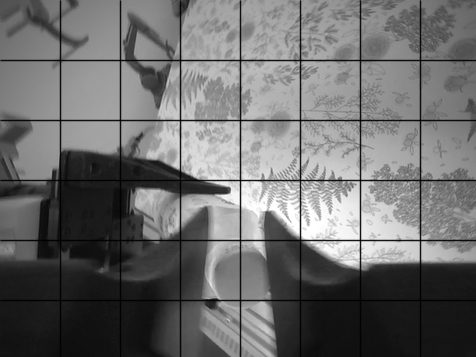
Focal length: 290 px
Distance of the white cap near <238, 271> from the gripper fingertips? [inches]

1.1 inches

